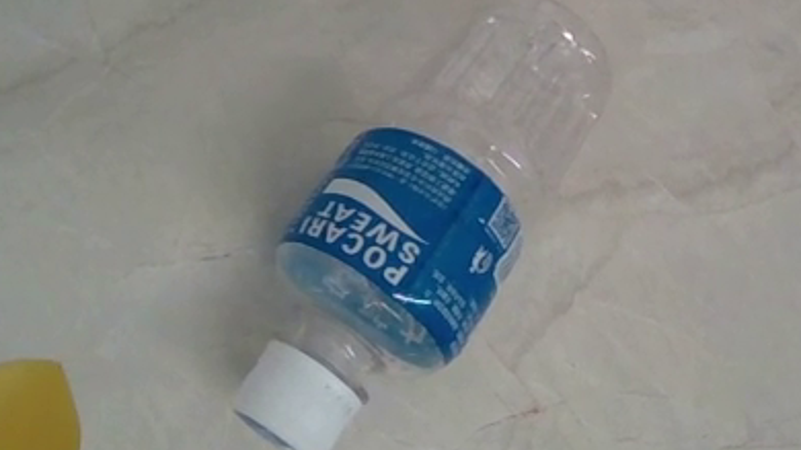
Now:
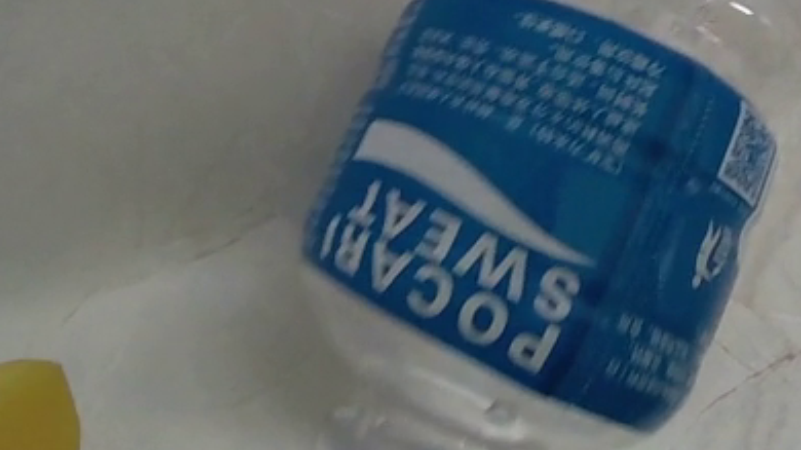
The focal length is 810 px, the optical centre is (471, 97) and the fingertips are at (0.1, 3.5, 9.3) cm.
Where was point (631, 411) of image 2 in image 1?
[433, 320]
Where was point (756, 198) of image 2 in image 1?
[507, 245]
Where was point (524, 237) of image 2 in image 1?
[399, 226]
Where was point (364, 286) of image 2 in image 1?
[321, 241]
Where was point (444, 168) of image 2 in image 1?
[367, 196]
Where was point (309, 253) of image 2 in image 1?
[290, 235]
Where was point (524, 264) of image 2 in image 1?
[397, 237]
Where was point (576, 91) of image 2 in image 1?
[431, 172]
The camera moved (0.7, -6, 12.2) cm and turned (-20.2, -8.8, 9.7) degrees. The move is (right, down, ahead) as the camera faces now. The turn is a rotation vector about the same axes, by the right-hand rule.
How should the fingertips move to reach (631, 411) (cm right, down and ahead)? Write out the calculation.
Same point in image 1: (433, 320)
Lens distortion: small
Without the rotation = (433, 320) rotated by (20.2, 8.8, -9.7) degrees = (571, 23)
Parallax in y = 23 − 411 = -388 px
Pixels from centre = 23 − 97 = -74 px
Depth = (focal length × move down − pixels from centre × move ahead) ÷ parallax = (810 × (-6) − (-74) × 12.2) ÷ (-388) = (-4860 − (-902.8)) ÷ (-388) = -3957.2 ÷ (-388) = 10.2 cm
Right of the camera = (x − centre x) × depth ÷ focal length = (631 − 471) × 10.2 ÷ 810 = 2.0 cm
Down from the camera = (y − centre y) × depth ÷ focal length = (411 − 97) × 10.2 ÷ 810 = 4.0 cm
Offset = (right, down, depth) − fingertips = (2.0, 4.0, 10.2) − (0.1, 3.5, 9.3) = (1.9, 0.5, 0.9) cm
Between the fingers? maybe
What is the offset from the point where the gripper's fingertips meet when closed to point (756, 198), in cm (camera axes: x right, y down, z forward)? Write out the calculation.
Same point in image 1: (507, 245)
Lens distortion: small
Without the rotation = (507, 245) rotated by (20.2, 8.8, -9.7) degrees = (635, -62)
Parallax in y = -62 − 198 = -260 px
Pixels from centre = -62 − 97 = -159 px
Depth = (focal length × move down − pixels from centre × move ahead) ÷ parallax = (810 × (-6) − (-159) × 12.2) ÷ (-260) = (-4860 − (-1939.8)) ÷ (-260) = -2920.2 ÷ (-260) = 11.2 cm
Right of the camera = (x − centre x) × depth ÷ focal length = (756 − 471) × 11.2 ÷ 810 = 3.9 cm
Down from the camera = (y − centre y) × depth ÷ focal length = (198 − 97) × 11.2 ÷ 810 = 1.4 cm
Offset = (right, down, depth) − fingertips = (3.9, 1.4, 11.2) − (0.1, 3.5, 9.3) = (3.8, -2.1, 1.9) cm
Between the fingers? no
